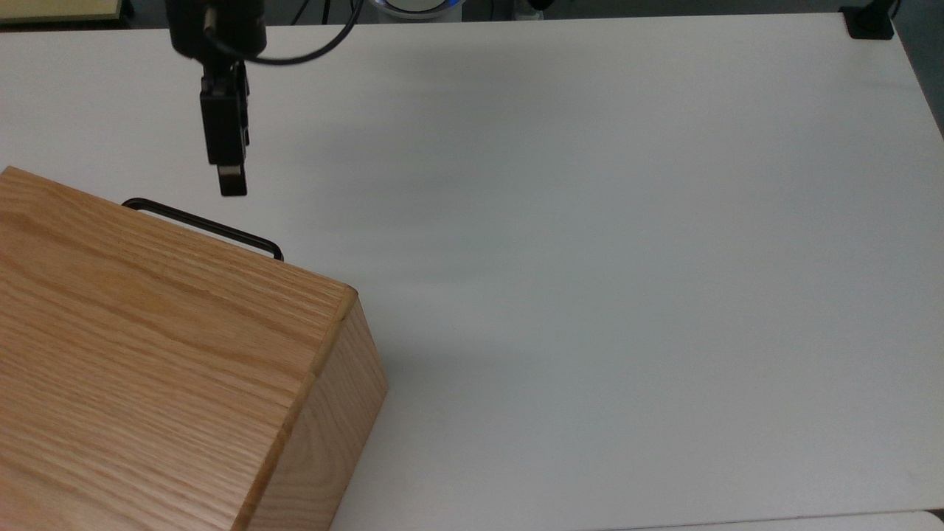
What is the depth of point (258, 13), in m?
0.52
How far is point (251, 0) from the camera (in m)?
0.51
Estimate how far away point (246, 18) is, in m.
0.51
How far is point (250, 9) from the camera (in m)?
0.51
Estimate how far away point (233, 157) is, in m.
0.53
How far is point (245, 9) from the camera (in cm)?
50.5
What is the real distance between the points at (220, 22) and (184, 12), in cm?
2.6
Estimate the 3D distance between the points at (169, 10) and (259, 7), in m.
0.07
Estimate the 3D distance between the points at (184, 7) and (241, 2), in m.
0.04
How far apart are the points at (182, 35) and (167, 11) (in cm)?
2.2
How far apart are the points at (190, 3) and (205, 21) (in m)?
0.01
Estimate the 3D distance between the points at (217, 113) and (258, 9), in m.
0.09
